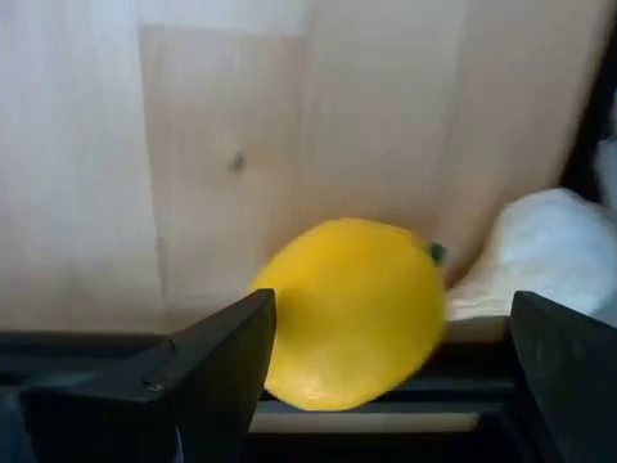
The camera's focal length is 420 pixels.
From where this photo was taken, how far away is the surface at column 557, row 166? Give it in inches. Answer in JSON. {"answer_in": 5.6}
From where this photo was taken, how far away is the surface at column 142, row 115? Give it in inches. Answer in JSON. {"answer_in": 5.2}
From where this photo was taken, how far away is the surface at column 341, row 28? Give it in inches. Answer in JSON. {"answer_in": 4.8}
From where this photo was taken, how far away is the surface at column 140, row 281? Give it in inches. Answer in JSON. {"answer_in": 6.3}
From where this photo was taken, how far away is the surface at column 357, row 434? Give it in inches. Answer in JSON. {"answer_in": 7.4}
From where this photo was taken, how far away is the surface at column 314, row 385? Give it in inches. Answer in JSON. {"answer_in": 4.6}
